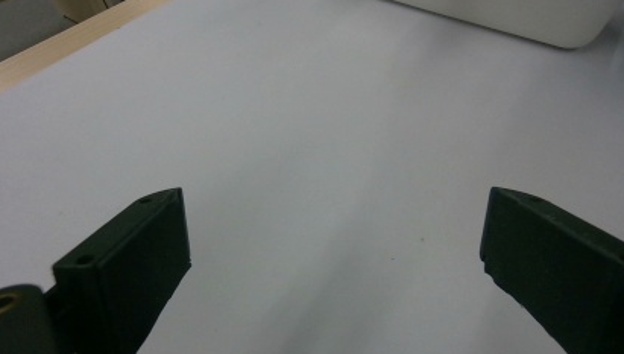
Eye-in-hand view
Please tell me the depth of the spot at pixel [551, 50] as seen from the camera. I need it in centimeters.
Roughly 28.8 cm.
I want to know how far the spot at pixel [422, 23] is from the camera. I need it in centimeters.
Its depth is about 32.5 cm.
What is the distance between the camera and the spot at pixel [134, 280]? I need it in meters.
It's 0.069 m away.
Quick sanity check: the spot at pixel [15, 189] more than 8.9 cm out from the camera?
Yes
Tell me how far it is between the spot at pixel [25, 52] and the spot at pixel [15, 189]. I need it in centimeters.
Estimated: 23.0 cm.
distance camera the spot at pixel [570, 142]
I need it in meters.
Approximately 0.227 m.
